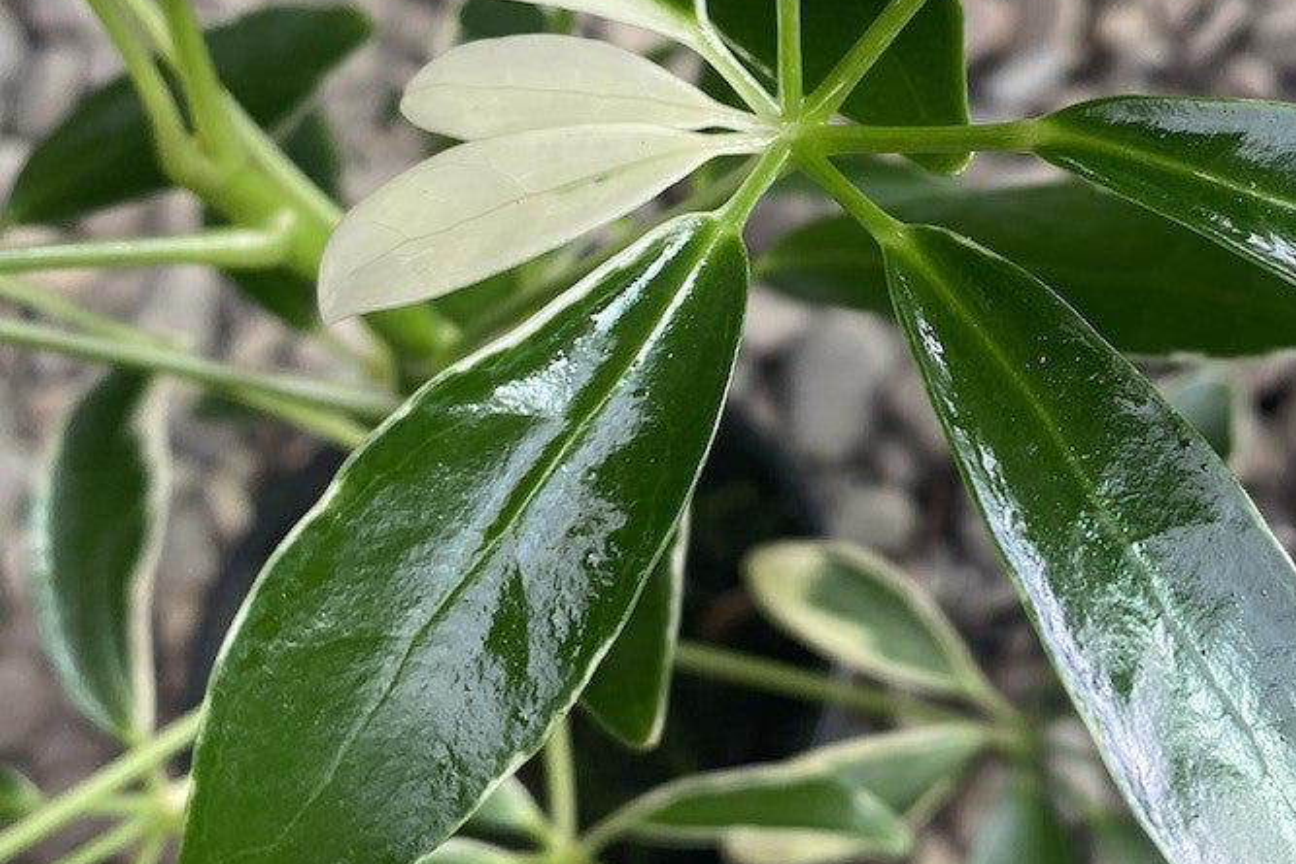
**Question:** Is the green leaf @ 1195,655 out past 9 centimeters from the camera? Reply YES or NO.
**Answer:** YES.

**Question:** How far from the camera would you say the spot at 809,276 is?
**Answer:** Approx. 31.1 centimeters.

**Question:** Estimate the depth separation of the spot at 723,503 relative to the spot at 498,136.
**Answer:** Approx. 18.2 centimeters.

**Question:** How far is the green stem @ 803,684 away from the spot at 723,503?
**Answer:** Approx. 4.8 centimeters.

